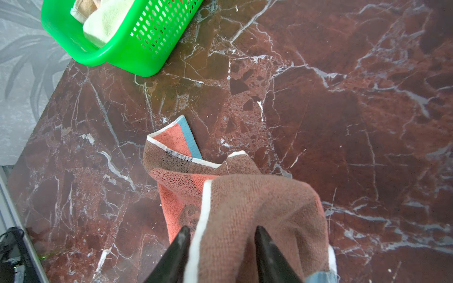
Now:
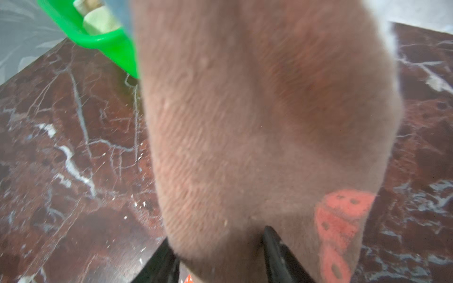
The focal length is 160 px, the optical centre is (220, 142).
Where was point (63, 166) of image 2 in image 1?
[107, 168]
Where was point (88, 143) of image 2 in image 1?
[119, 146]
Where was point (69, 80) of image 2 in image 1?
[91, 90]
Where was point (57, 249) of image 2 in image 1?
[120, 231]
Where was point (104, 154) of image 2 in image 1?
[133, 154]
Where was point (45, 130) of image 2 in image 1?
[87, 139]
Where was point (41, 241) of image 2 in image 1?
[108, 225]
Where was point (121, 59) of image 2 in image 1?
[123, 65]
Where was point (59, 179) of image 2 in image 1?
[107, 178]
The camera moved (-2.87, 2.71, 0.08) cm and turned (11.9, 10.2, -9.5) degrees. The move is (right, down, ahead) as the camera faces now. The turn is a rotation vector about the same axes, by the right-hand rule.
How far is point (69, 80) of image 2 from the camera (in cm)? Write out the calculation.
In image 1: (91, 90)
Lens distortion: small
Without the rotation = (91, 90) rotated by (-11.9, -10.2, 9.5) degrees = (56, 94)
Parallax in y = 94 - 80 = 14 px
Pixels from centre = 94 - 142 = -48 px
Depth = (focal length · move down - pixels from centre · move ahead) / parallax = (160 · 2.71 - (-48) · 0.08) / 14 = (433.6 - (-3.84)) / 14 = 437.44 / 14 = 31.2 cm
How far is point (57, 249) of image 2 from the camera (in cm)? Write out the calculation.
In image 1: (120, 231)
Lens distortion: small, but non-square pixels can throw off triangulation
Depth by eye ≈ 19.1 cm
